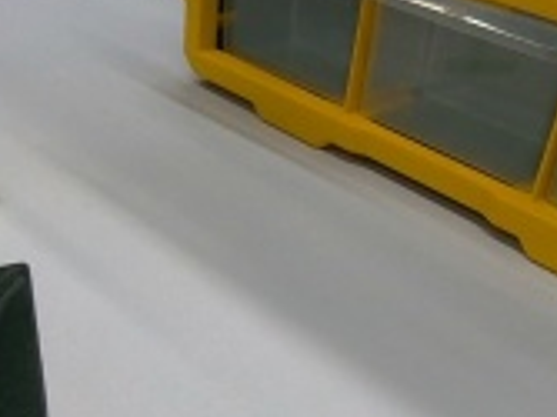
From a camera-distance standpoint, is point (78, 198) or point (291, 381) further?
point (78, 198)

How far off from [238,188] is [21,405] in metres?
0.296

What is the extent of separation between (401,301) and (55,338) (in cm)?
13.9

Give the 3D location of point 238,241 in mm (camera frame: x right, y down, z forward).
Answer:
(-18, 16, 333)

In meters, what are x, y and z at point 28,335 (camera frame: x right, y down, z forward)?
(-0.029, 0.015, 0.085)

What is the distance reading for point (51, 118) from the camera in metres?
0.427

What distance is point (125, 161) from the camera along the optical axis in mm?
391

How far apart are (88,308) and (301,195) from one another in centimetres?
13.6

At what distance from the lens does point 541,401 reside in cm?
25.9

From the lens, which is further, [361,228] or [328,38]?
[328,38]

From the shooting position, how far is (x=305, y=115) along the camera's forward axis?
425 millimetres

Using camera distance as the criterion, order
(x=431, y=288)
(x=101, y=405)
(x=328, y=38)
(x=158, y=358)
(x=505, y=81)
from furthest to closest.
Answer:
(x=328, y=38), (x=505, y=81), (x=431, y=288), (x=158, y=358), (x=101, y=405)

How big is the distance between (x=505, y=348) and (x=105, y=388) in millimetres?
154

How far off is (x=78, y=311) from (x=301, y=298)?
8.8 cm

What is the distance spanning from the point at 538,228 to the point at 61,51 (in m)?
0.352

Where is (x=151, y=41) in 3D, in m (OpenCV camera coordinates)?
(-0.095, -0.126, 0.566)

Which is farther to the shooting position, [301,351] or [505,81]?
[505,81]

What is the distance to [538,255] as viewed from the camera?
1.107ft

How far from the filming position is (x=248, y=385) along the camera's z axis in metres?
0.253

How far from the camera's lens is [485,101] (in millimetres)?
352

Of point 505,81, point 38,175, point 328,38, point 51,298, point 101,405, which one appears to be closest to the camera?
point 101,405

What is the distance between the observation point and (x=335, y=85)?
16.53 inches

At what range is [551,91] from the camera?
324 millimetres
